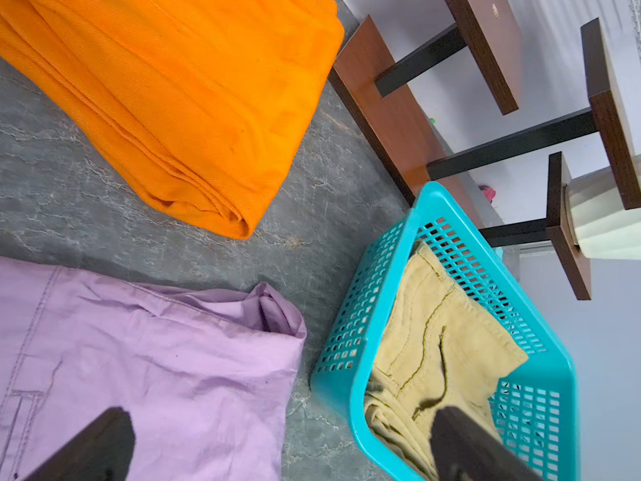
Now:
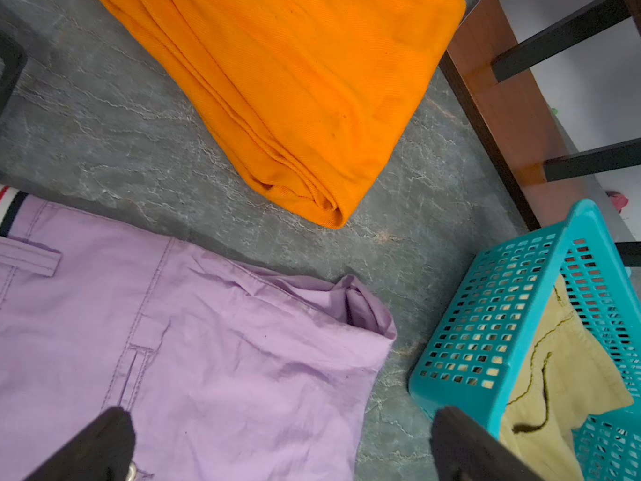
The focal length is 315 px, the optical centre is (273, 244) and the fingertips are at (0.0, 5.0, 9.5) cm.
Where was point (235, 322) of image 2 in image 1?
[142, 347]
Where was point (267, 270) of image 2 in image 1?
[174, 288]
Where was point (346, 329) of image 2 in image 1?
[258, 335]
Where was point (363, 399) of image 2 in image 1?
[283, 401]
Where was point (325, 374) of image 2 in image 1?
[244, 383]
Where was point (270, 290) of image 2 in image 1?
[177, 308]
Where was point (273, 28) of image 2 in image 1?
[158, 47]
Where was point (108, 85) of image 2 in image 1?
out of view
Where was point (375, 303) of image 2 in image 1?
[287, 307]
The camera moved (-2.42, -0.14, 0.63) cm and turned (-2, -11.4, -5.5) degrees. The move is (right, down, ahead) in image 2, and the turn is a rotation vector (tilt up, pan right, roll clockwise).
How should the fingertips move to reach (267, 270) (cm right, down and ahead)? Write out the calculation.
In image 1: (174, 288)
Lens distortion: small
Without the rotation = (174, 288) rotated by (2, 11.4, 5.5) degrees = (237, 269)
Disparity in x = 237 - 267 = -30 px
Pixels from centre = 237 - 273 = -36 px
Depth = (focal length × move right - pixels from centre × move ahead) / disparity = (315 × (-2.42) - (-36) × 0.63) / (-30) = (-762.3 - (-22.68)) / (-30) = -739.62 / (-30) = 24.7 cm
Right of the camera ≈ -0.5 cm
Down from the camera ≈ 1.8 cm
From the fingertips = (right, down, depth) - fingertips = (-0.5, 1.8, 24.7) - (0.0, 5.0, 9.5) = (-0.5, -3.2, 15.2) cm
Would closing now pinch that exact spot? no
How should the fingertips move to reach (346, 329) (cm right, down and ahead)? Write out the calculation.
In image 1: (258, 335)
Lens distortion: small
Without the rotation = (258, 335) rotated by (2, 11.4, 5.5) degrees = (313, 325)
Disparity in x = 313 - 346 = -33 px
Pixels from centre = 313 - 273 = 40 px
Depth = (focal length × move right - pixels from centre × move ahead) / disparity = (315 × (-2.42) - 40 × 0.63) / (-33) = (-762.3 - 25.2) / (-33) = -787.5 / (-33) = 23.9 cm
Right of the camera ≈ 5.5 cm
Down from the camera ≈ 6.0 cm
From the fingertips = (right, down, depth) - fingertips = (5.5, 6.0, 23.9) - (0.0, 5.0, 9.5) = (5.5, 1.0, 14.4) cm
Would closing now pinch that exact spot? no
